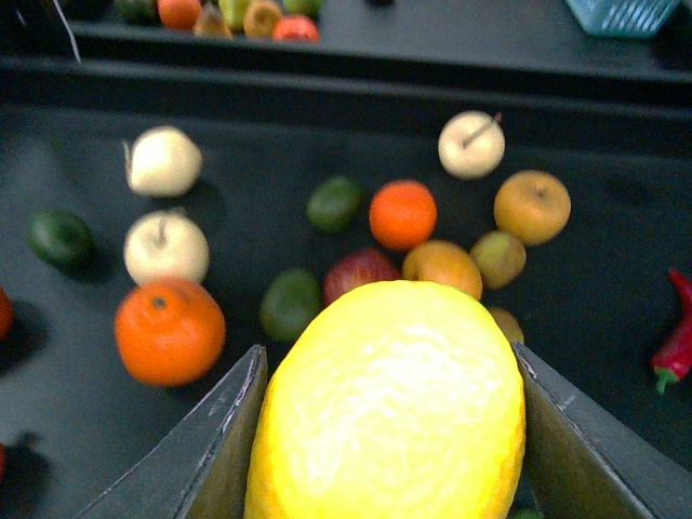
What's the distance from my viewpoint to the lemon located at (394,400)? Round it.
approx. 0.08 meters

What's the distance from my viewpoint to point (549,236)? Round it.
approx. 0.54 meters

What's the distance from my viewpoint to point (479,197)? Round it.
approx. 0.61 meters

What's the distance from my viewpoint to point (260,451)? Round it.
approx. 0.08 meters

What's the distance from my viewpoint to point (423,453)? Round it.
approx. 0.07 meters

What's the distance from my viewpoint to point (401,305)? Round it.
approx. 0.10 meters

